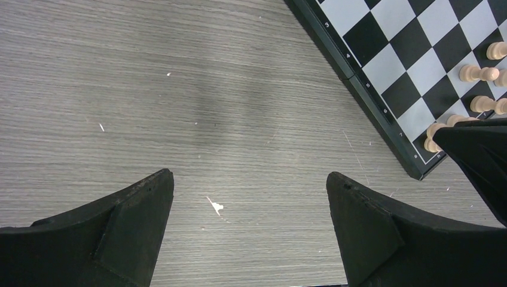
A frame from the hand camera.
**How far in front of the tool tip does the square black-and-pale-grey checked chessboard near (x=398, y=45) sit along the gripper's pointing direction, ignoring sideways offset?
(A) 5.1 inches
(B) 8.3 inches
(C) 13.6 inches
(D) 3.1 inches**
A

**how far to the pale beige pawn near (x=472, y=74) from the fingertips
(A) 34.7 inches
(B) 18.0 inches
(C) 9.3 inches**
C

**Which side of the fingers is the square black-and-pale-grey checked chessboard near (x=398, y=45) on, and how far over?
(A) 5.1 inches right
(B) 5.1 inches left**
A

